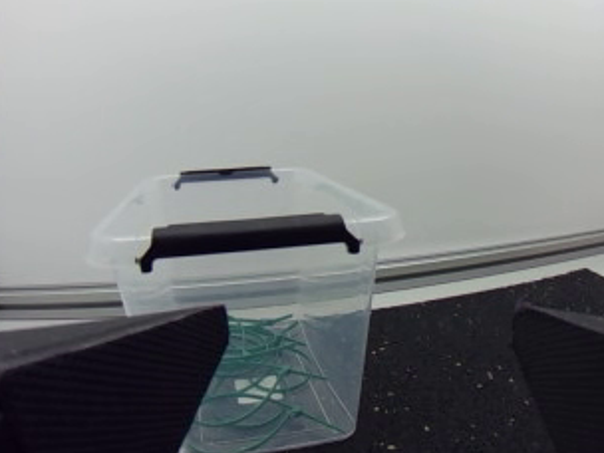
Where along the depth axis is the bin at pixel (249, 302), counting from the camera? 0.265 metres.
Which is closer: pixel (273, 108), pixel (148, 283)? Pixel (148, 283).
Determine whether pixel (106, 295) is positioned farther from the camera than pixel (599, 88). Answer yes or no. No.
Checking: how far is pixel (452, 84) from my camera right now? 0.648 metres.
What is the distance between the camera and pixel (400, 169)? 0.664 metres.
